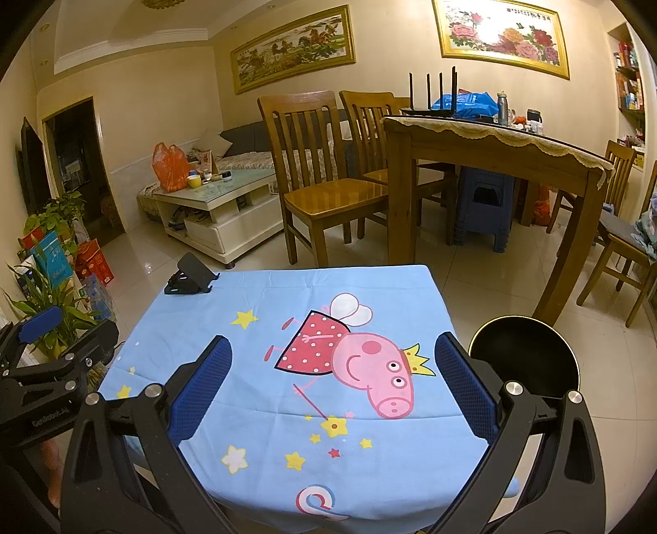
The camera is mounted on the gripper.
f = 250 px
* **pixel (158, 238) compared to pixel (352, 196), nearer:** Pixel (352, 196).
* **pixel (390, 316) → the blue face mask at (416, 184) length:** Not visible.
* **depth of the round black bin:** 39.6 centimetres.
